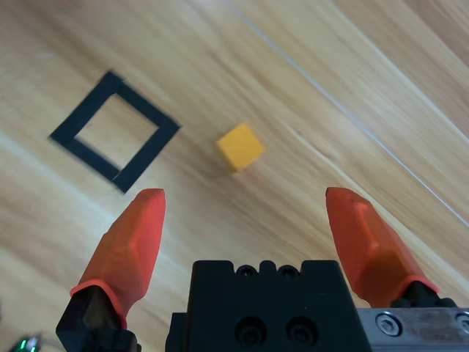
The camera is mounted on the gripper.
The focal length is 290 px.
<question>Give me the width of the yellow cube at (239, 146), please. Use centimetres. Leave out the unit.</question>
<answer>4.2</answer>
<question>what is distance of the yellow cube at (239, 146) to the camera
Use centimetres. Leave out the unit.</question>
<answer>31.5</answer>
